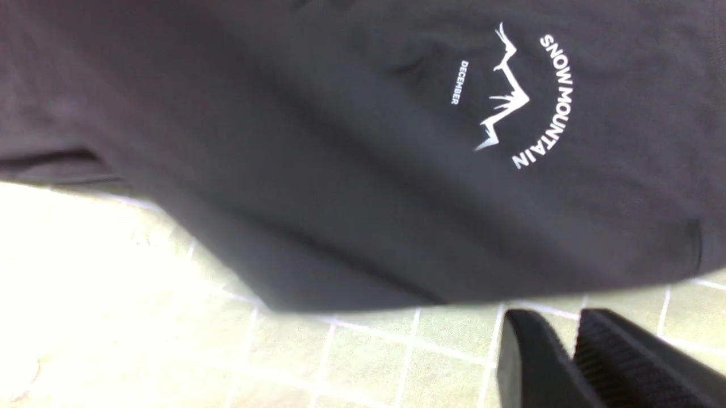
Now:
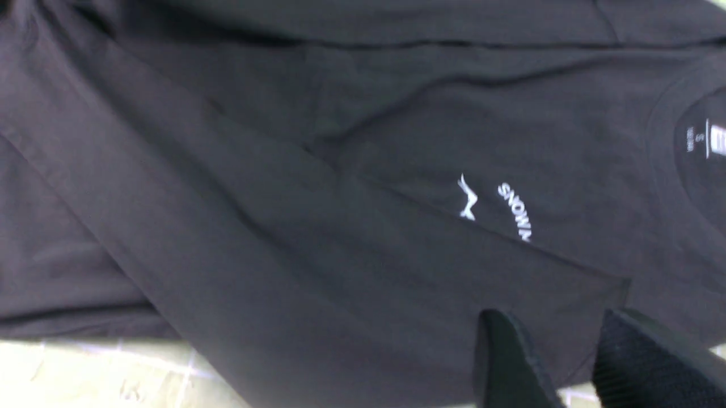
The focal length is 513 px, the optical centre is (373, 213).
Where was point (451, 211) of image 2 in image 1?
[484, 66]
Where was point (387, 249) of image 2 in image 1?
[411, 102]
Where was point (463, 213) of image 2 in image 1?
[498, 67]
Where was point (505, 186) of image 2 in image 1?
[548, 37]
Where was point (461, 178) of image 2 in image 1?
[500, 26]
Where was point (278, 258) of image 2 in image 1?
[294, 107]
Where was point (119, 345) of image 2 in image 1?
[127, 193]
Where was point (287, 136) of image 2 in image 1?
out of view
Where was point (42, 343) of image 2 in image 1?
[48, 187]
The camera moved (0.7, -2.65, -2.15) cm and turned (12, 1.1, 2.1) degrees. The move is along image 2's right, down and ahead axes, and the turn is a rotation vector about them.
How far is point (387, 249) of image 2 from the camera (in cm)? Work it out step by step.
Same point in image 1: (411, 102)
Lens distortion: small
Corrected for the turn = (411, 102) rotated by (-12, -1.1, -2.1) degrees = (398, 210)
Parallax in y = 210 - 249 = -39 px
Pixels from centre = 210 - 213 = -3 px
Depth = (focal length * move down - pixels from centre * move ahead) / parallax = (513 * (-2.65) - (-3) * (-2.15)) / (-39) = (-1359.45 - 6.45) / (-39) = -1365.9 / (-39) = 35.0 cm
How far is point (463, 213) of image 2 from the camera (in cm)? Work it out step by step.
Same point in image 1: (498, 67)
Lens distortion: small
Corrected for the turn = (498, 67) rotated by (-12, -1.1, -2.1) degrees = (480, 174)
Parallax in y = 174 - 213 = -39 px
Pixels from centre = 174 - 213 = -39 px
Depth = (focal length * move down - pixels from centre * move ahead) / parallax = (513 * (-2.65) - (-39) * (-2.15)) / (-39) = (-1359.45 - 83.85) / (-39) = -1443.3 / (-39) = 37.0 cm
